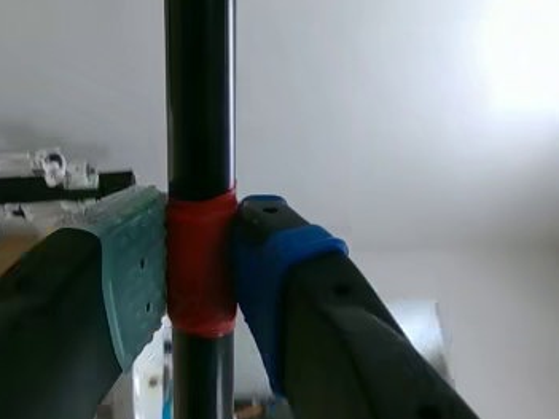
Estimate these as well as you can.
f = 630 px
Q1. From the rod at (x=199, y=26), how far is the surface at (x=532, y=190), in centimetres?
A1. 221.9 centimetres.

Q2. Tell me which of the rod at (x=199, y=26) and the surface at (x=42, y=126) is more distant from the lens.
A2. The surface at (x=42, y=126).

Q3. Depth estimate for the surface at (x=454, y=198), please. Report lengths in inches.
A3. 85.3 inches.

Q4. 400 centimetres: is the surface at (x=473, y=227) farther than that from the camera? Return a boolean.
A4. False

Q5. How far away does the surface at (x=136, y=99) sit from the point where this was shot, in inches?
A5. 65.1 inches.

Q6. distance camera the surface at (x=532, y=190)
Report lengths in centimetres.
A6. 214.6 centimetres.

